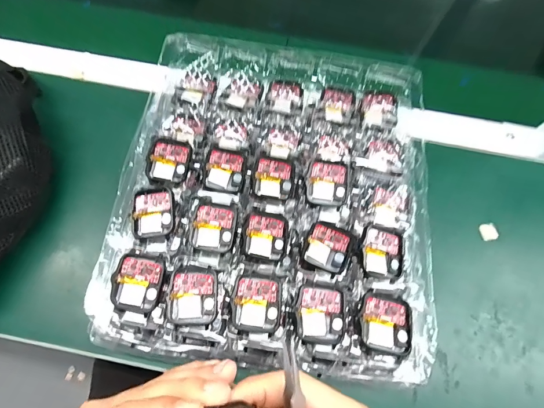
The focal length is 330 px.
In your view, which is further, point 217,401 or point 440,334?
point 440,334

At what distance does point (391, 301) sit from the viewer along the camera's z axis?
0.267 metres

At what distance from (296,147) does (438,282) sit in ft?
0.666

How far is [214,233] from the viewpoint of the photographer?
0.279m

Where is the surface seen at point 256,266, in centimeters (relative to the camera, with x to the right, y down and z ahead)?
(-1.4, 5.4, 28.4)

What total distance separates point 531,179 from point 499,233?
100 mm

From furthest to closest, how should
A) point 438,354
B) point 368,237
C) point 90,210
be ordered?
point 90,210
point 438,354
point 368,237

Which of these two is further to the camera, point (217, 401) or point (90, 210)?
point (90, 210)

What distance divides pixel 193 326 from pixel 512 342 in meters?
0.301

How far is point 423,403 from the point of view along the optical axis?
0.308 m

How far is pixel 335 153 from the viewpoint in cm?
32.6

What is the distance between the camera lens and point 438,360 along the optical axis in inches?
12.80

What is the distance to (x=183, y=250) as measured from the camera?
10.86 inches

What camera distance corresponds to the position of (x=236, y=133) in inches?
12.62

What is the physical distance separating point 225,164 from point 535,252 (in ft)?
1.103

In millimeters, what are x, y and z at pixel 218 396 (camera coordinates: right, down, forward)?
(-27, 96, 163)

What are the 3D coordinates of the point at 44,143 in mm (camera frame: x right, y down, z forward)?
(-233, -62, 320)

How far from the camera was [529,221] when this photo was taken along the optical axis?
387mm

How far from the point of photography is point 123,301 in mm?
249

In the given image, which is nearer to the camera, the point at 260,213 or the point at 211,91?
the point at 260,213

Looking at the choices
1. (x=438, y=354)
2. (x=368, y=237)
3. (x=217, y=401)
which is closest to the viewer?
(x=217, y=401)

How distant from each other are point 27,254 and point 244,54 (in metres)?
0.303

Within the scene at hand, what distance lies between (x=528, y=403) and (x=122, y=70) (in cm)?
57.7
